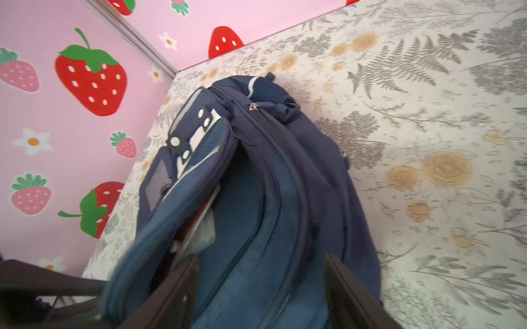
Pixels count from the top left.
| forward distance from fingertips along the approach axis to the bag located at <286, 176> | 94 mm |
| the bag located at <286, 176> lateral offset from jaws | 28 mm to the right |
